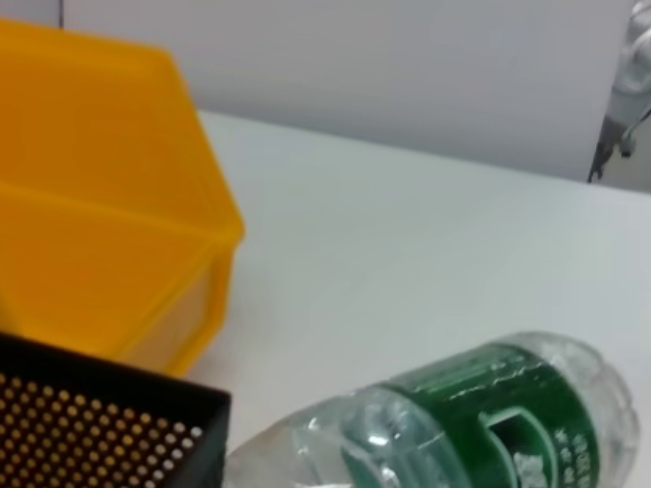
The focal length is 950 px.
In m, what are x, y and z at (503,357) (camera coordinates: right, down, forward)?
(0.054, 0.035, 0.293)

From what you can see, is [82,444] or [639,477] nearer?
[82,444]

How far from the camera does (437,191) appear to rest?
592 millimetres

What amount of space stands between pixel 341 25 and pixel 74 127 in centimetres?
36.3

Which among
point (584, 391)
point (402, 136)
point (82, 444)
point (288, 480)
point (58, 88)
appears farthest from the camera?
point (402, 136)

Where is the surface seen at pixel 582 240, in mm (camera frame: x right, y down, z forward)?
(144, -2, 547)

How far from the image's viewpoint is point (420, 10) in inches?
26.03

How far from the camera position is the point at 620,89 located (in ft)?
5.881

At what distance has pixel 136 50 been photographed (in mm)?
331

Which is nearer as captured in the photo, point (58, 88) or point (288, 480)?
point (288, 480)

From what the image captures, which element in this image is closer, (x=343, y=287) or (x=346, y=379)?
(x=346, y=379)

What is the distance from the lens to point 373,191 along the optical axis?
0.579m

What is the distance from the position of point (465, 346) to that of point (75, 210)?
0.578ft

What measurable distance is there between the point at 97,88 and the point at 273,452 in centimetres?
15.6

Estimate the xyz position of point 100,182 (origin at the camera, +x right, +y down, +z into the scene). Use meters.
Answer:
(-0.083, -0.023, 0.349)

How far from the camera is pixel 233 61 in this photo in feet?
2.276

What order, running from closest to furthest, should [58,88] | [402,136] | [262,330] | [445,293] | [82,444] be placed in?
1. [82,444]
2. [58,88]
3. [262,330]
4. [445,293]
5. [402,136]

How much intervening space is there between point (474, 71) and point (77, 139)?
0.388 m

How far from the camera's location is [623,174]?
7.835 feet

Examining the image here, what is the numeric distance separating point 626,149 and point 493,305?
149.5cm

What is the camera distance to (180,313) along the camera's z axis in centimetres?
31.1

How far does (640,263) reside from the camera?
0.526 m

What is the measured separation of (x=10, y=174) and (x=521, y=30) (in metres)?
0.410
